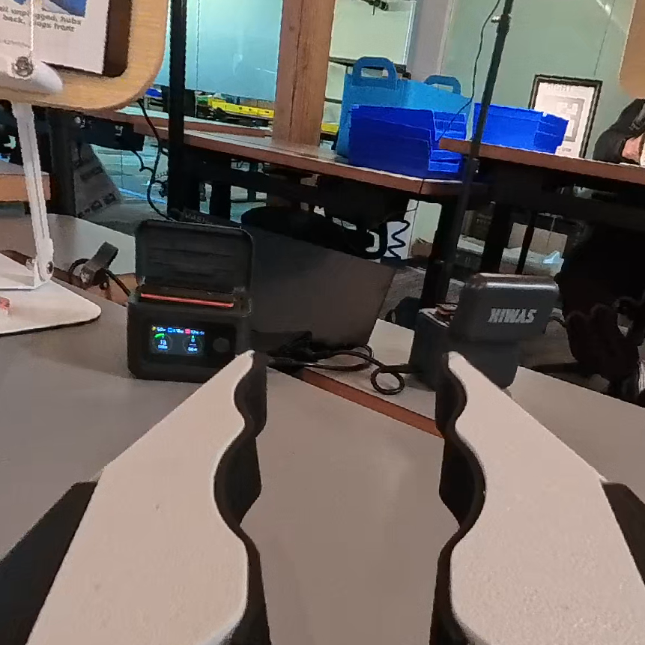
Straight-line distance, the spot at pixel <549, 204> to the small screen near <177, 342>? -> 138.4 centimeters
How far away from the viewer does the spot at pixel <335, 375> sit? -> 43.5 centimeters
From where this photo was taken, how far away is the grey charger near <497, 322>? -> 40.2 centimeters
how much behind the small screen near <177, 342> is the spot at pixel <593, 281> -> 149.5 centimeters
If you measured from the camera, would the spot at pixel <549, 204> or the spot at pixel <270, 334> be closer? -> The spot at pixel <270, 334>
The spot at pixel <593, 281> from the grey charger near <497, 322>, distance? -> 165.2 centimeters
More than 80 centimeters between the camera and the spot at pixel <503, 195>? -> Yes
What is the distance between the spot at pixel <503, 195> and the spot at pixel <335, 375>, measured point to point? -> 132.1 centimeters
